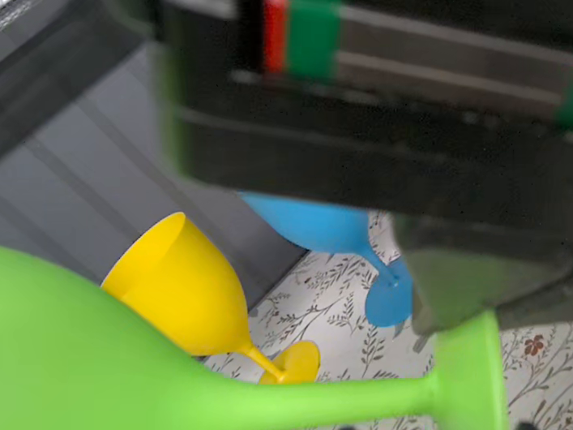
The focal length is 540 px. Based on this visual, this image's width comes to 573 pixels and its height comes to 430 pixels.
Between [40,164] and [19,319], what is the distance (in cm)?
53.7

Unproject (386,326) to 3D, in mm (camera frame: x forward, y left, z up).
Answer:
(470, -87, -88)

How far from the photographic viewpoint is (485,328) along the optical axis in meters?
0.091

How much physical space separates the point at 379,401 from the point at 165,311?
0.330m

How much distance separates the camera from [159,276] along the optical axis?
427 mm

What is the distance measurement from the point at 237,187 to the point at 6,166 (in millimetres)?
606

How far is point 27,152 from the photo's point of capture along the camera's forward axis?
604 mm

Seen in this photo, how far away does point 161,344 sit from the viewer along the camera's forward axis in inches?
4.78

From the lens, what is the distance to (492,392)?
0.088m

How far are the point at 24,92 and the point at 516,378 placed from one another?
504mm

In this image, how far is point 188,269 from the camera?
17.26 inches

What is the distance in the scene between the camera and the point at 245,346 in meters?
0.498

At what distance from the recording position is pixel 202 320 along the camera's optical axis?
45.0 cm

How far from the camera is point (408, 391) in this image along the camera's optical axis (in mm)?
124

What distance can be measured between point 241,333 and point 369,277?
0.129 m

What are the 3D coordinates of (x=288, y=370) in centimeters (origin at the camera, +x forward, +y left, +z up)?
(52.3, -0.9, -12.8)

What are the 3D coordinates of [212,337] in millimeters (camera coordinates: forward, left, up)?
(462, 50, -86)
